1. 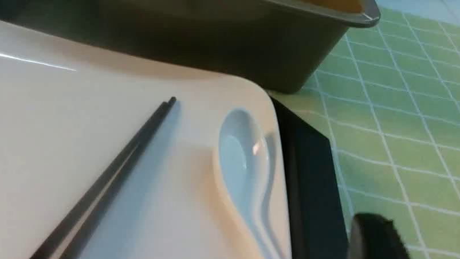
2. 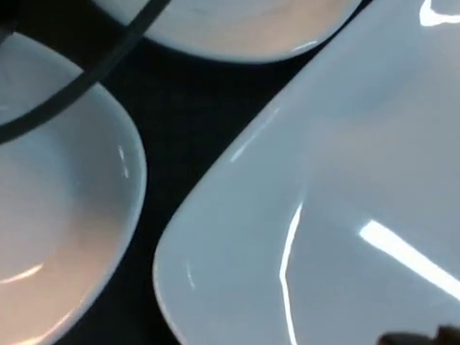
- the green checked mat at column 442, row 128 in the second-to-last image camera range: 44.5 centimeters
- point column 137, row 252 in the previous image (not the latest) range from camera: 26.6 centimeters
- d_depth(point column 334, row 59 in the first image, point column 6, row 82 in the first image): 15.5 centimeters
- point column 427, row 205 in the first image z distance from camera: 35.9 centimeters
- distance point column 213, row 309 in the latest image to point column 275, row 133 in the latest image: 7.6 centimeters
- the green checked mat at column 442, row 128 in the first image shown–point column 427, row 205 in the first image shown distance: 11.2 centimeters
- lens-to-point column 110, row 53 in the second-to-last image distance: 37.7 centimeters
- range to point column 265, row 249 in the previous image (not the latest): 26.4 centimeters
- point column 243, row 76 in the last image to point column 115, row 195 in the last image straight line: 7.5 centimeters
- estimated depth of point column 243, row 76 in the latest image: 37.2 centimeters
